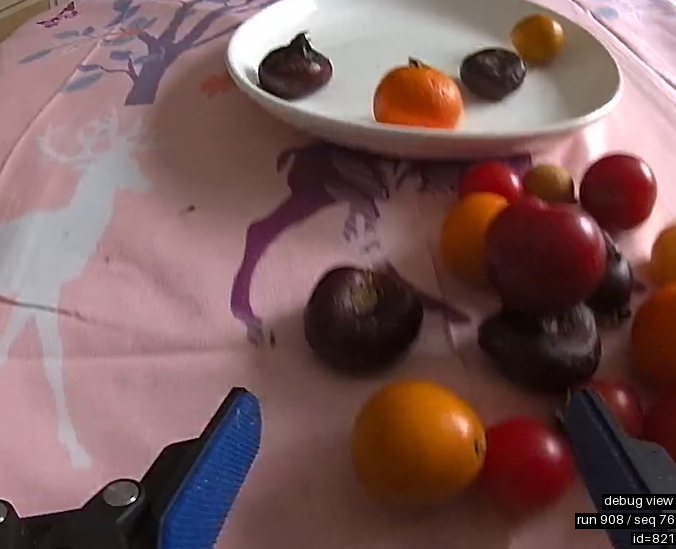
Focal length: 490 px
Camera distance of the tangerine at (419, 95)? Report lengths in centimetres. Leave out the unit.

22.1

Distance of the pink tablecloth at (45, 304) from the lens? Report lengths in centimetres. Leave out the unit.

19.8

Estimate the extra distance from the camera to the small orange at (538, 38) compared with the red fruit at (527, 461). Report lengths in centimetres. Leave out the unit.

17.1

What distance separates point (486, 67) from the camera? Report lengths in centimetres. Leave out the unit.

27.0

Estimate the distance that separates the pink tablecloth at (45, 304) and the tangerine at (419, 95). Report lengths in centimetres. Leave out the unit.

20.2

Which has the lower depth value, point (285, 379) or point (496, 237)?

point (496, 237)

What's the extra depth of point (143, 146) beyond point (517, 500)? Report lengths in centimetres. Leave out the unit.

15.4

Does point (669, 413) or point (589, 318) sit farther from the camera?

point (589, 318)

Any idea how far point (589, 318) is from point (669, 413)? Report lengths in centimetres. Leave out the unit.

4.6

